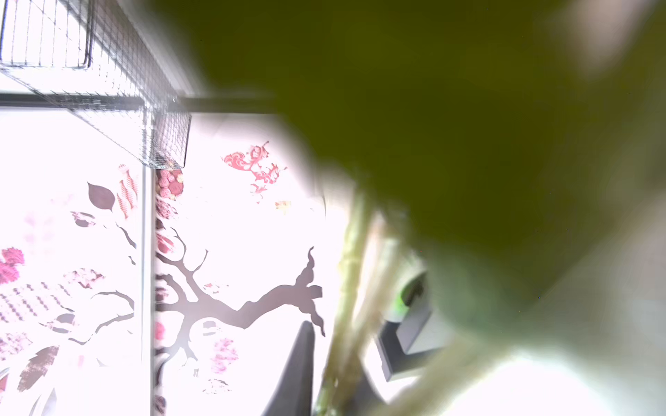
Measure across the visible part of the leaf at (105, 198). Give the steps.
True span: about 6.3 cm
Endpoints: (89, 194), (114, 201)
Apparent span = sqrt((114 - 89)^2 + (201 - 194)^2) = 26 px
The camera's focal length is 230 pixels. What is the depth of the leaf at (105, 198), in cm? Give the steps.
Depth = focal length * true span / apparent span = 230 * 6.3 / 26 = 55.7 cm
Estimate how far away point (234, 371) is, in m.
0.604
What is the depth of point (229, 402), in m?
0.592
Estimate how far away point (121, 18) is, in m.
0.411
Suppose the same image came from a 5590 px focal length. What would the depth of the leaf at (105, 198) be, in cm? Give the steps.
Depth = focal length * true span / apparent span = 5590 * 6.3 / 26 = 1354.5 cm
